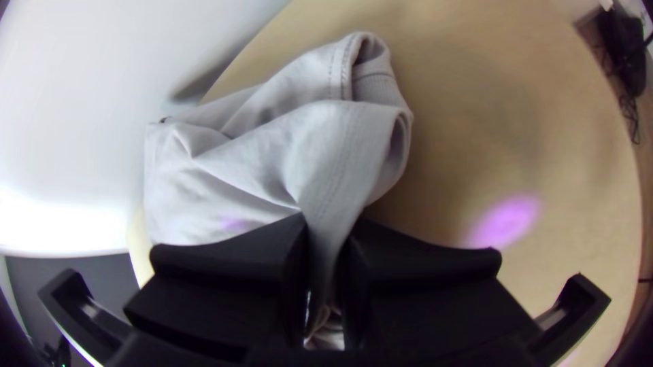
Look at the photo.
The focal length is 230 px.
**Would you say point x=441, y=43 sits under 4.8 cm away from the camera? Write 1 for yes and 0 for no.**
0

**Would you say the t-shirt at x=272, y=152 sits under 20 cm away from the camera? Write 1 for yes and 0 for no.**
1

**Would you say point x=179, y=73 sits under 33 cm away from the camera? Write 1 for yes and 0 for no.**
1

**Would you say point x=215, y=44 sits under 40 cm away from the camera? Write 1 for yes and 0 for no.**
1

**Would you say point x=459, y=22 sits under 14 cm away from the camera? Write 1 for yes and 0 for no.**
1

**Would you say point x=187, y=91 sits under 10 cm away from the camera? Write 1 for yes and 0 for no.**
0

